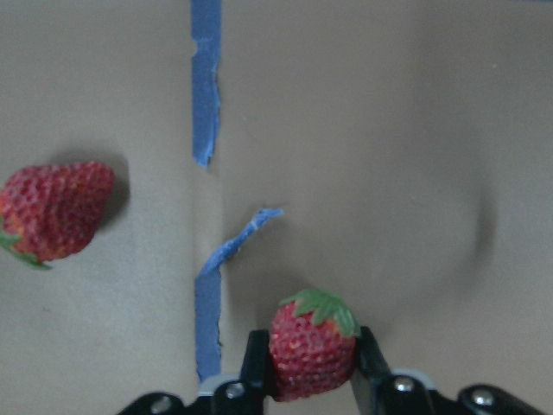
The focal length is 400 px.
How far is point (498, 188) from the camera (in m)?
0.148
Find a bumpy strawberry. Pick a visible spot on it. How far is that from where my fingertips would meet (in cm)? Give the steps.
Where the fingertips would meet: pixel (308, 353), depth ≈ 16.0 cm
Bumpy strawberry: pixel (53, 205), depth ≈ 11.8 cm
Ahead = object depth - fingertip depth = 11.8 - 16.0 = -4.2 cm
Right of the fingertips ≈ -7.8 cm
Down from the fingertips ≈ -5.9 cm
Distance = √(ahead² + right² + down²) = √((-4.2)² + (-7.8)² + (-5.9)²) = 10.6 cm
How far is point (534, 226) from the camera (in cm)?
15.2
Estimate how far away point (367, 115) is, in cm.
14.1
